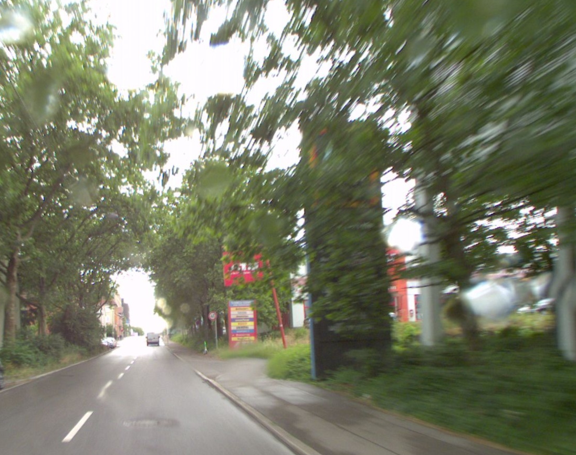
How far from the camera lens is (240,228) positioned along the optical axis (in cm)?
1317

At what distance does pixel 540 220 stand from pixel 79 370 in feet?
64.3

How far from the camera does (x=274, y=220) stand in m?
12.6

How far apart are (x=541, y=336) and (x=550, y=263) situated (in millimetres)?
2748

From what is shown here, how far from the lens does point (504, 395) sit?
7.29 meters

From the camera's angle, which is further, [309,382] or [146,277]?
[146,277]

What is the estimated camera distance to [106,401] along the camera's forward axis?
36.9 feet

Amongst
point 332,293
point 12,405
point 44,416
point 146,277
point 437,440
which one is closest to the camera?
point 437,440

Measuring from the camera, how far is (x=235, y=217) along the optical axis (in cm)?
1202

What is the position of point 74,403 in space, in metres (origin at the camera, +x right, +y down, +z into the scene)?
(-4.90, 3.95, 10.71)

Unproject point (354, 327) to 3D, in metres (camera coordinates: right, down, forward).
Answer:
(1.71, 2.69, 14.60)

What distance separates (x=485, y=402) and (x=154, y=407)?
623 centimetres

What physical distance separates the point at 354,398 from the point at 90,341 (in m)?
30.8

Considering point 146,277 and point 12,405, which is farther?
point 146,277

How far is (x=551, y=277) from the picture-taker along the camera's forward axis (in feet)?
72.4

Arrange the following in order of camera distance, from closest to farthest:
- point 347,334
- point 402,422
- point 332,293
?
point 402,422, point 332,293, point 347,334

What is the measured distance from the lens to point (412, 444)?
664cm

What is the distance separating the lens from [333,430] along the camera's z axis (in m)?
7.61

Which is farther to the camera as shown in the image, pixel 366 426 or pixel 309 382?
pixel 309 382

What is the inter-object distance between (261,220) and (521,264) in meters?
13.2

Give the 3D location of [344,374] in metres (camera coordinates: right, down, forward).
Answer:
(1.48, 3.95, 14.34)

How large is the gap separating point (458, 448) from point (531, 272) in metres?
17.0

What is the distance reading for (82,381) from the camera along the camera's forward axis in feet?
55.9
